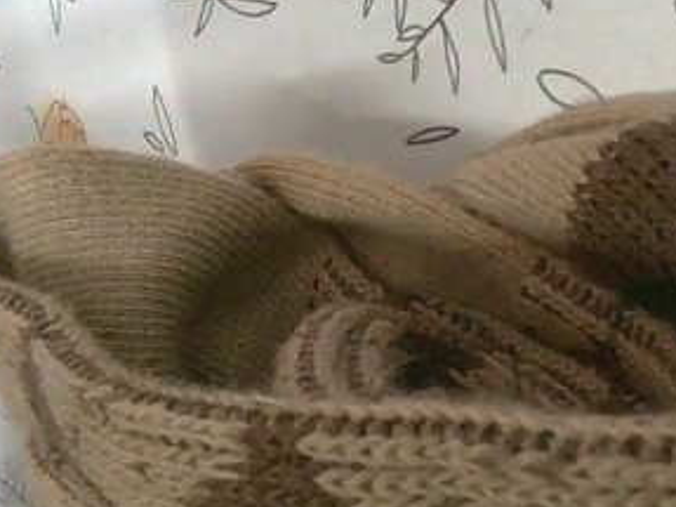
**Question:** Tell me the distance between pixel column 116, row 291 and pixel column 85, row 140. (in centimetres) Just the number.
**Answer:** 7.3

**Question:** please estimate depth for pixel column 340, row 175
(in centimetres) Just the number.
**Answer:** 10.0

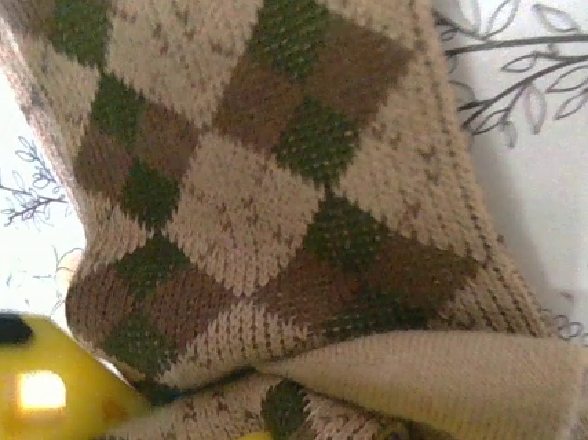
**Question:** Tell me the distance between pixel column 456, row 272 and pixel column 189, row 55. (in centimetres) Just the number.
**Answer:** 5.3

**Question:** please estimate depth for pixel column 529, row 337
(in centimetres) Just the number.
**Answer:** 6.8

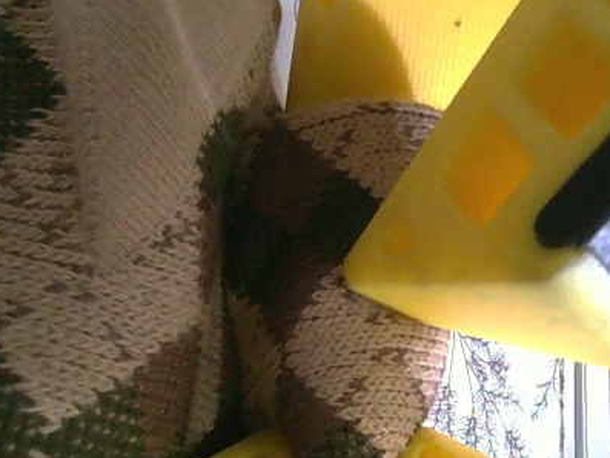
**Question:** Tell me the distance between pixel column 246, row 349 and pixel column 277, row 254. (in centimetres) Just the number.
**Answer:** 1.5

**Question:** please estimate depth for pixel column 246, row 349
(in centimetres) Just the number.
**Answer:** 9.0

